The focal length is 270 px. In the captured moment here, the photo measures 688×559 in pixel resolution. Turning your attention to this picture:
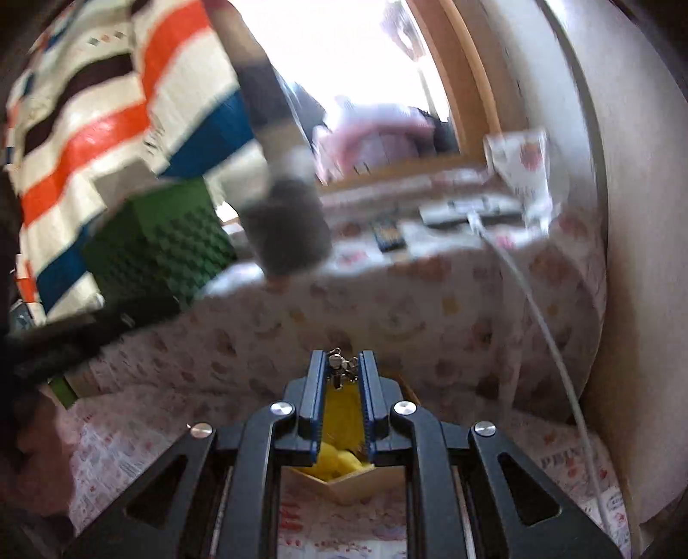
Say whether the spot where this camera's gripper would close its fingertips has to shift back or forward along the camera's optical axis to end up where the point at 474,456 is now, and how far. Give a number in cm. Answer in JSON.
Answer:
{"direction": "back", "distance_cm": 7.4}

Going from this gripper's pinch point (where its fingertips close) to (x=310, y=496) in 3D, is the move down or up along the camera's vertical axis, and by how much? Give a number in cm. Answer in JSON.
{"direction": "down", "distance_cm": 13.2}

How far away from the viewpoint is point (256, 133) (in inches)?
7.48

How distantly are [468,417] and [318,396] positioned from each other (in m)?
0.191

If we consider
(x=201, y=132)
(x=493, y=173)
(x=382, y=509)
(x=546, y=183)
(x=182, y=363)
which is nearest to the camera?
(x=382, y=509)

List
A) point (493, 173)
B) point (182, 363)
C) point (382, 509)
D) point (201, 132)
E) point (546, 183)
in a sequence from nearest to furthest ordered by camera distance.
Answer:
point (382, 509)
point (546, 183)
point (201, 132)
point (493, 173)
point (182, 363)

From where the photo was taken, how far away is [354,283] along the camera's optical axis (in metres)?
0.205

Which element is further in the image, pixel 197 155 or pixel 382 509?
pixel 197 155

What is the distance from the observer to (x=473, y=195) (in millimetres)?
251

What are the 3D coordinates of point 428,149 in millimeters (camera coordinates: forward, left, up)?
(350, -133, 216)

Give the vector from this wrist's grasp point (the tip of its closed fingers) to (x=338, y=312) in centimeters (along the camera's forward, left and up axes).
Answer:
(8.9, 0.5, 1.8)

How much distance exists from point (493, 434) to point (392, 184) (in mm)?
288

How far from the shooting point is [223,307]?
0.248 m

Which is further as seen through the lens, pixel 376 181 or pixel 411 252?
pixel 376 181

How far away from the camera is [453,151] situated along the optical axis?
0.304 meters

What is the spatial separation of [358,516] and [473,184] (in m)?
0.335

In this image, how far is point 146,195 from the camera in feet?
0.653

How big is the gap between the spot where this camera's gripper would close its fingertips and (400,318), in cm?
9.3

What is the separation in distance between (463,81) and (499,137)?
10.6 cm

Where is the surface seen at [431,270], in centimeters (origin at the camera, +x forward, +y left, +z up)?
(18.9, -6.7, 1.5)

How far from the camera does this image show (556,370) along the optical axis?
0.686ft

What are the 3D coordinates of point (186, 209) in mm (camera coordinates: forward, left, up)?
(256, 180, 93)

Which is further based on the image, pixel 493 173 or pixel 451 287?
pixel 493 173

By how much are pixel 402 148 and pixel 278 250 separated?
25.0 centimetres

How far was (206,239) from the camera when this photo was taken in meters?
0.288

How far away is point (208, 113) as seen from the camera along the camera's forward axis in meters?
0.198

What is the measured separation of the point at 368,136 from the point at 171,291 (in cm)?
31.9
